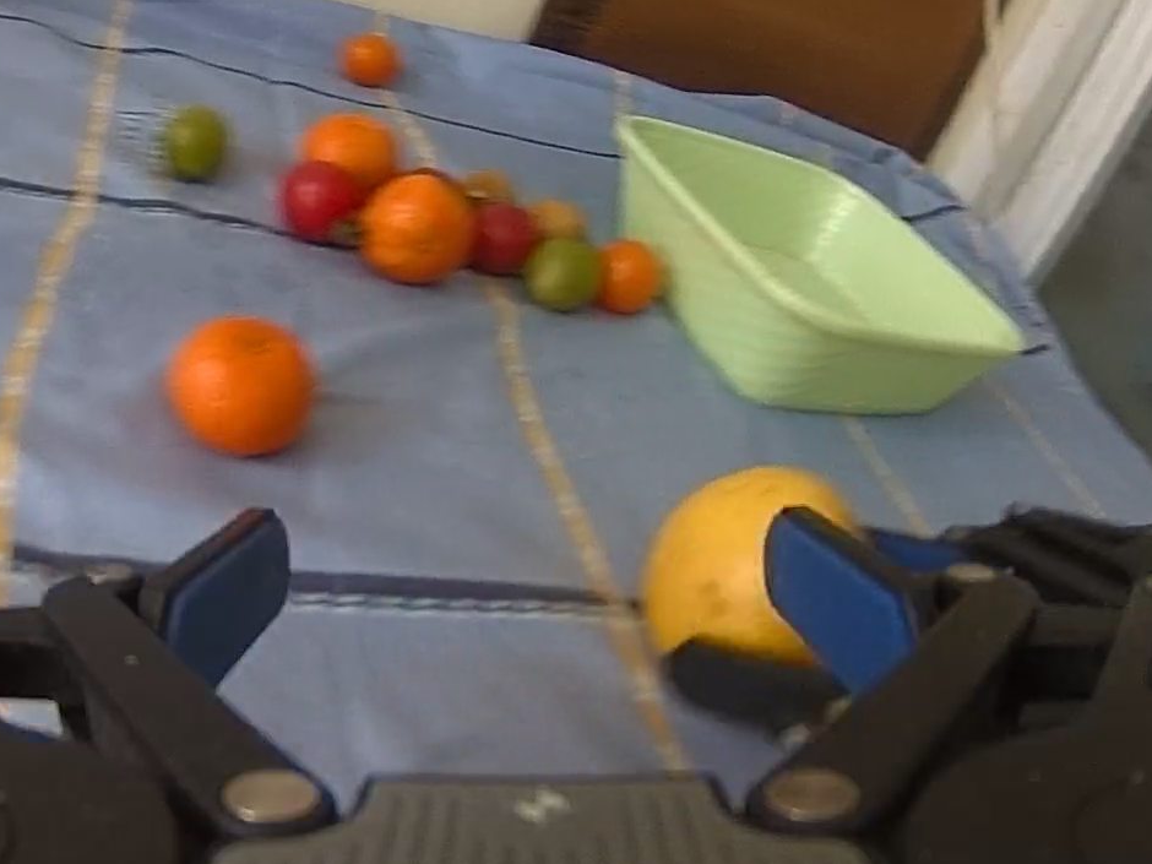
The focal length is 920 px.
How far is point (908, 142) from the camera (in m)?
0.732
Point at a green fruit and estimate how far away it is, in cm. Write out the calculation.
Location: (563, 272)
Edge pixels: (525, 275), (601, 275)
Size in the image = 601 − 525 = 76 px
True size ≈ 3.0 cm
Distance = focal length × true size / size in the image = 920 × 3.0 / 76 = 36.3 cm
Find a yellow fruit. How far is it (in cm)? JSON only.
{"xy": [705, 560], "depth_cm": 21.5}
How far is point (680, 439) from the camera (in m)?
0.318
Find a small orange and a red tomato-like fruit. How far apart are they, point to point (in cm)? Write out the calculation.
Small orange: at (235, 378), depth ≈ 22.2 cm
Red tomato-like fruit: at (318, 195), depth ≈ 32.1 cm
Difference in the image plane ≈ 5.9 cm
Depth difference = 32.1 − 22.2 = 9.9 cm
Distance = √(difference in the image plane² + depth difference²) = √(5.9² + 9.9²) = 11.5 cm
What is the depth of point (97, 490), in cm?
20.1
